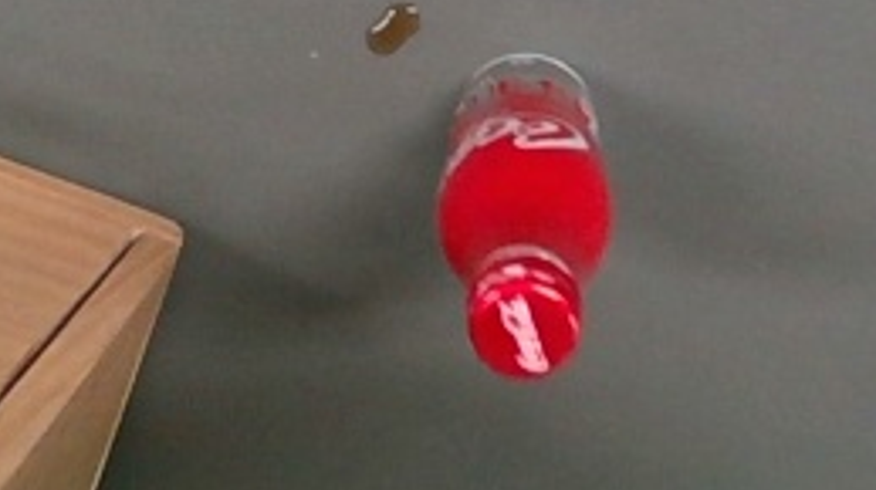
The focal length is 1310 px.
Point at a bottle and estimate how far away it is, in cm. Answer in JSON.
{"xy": [522, 207], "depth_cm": 36.1}
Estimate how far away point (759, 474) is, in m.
0.545
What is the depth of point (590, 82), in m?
0.492
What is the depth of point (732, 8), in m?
0.486
